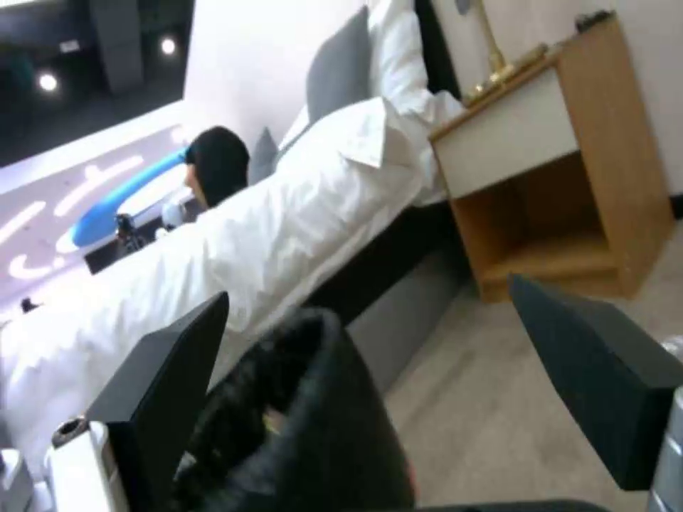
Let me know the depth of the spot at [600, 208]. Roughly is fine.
75 cm
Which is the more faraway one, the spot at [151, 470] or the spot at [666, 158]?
the spot at [666, 158]
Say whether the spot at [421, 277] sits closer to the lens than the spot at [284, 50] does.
yes
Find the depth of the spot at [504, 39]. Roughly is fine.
111 cm
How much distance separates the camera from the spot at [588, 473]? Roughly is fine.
50 cm
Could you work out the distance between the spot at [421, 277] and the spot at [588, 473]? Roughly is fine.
67 cm
